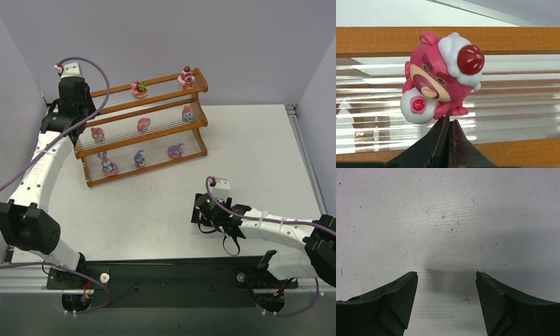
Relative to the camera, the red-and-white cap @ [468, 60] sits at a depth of 5 in.
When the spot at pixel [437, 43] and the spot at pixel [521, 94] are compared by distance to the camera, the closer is the spot at pixel [437, 43].
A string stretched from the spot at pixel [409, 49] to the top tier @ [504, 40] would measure 3 in.
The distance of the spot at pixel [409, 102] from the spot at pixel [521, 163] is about 3 in.
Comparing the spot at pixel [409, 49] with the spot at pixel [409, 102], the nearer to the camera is the spot at pixel [409, 102].
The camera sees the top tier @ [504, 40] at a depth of 7 in.
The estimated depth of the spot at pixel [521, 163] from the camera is 6 in.
